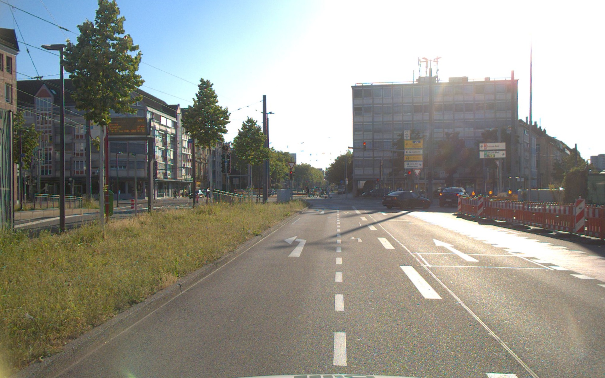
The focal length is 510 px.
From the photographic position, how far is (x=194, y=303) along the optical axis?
22.1ft

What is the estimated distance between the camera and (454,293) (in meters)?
7.65

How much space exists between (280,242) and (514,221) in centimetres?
1341

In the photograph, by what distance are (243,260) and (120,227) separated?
15.4ft

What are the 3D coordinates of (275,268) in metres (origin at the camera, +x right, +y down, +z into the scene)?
(-0.61, 1.51, 9.72)

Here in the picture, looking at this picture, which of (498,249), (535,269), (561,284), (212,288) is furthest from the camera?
(498,249)

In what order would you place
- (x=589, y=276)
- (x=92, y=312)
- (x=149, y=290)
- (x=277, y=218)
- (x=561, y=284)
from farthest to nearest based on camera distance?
(x=277, y=218)
(x=589, y=276)
(x=561, y=284)
(x=149, y=290)
(x=92, y=312)

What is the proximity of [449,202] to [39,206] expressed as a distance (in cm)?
3245

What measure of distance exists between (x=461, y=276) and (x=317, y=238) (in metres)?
6.84

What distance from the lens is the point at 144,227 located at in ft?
45.8

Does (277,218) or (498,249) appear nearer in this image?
(498,249)

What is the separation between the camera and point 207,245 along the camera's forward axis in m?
11.6

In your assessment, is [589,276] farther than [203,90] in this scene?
No

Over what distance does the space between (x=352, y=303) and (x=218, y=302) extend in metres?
1.80

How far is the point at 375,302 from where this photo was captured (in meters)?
6.97

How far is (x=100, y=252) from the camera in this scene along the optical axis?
9.80 meters

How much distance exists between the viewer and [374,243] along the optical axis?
14.3m

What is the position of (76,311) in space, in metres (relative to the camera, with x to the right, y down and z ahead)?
(-2.31, 1.20, 5.09)

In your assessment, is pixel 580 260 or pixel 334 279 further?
pixel 580 260

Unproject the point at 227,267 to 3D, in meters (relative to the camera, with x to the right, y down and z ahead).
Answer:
(-1.53, 1.50, 9.73)

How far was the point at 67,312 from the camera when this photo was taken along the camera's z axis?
17.9 feet

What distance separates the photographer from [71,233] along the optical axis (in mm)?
12649

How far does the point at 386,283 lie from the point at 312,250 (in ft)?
14.7
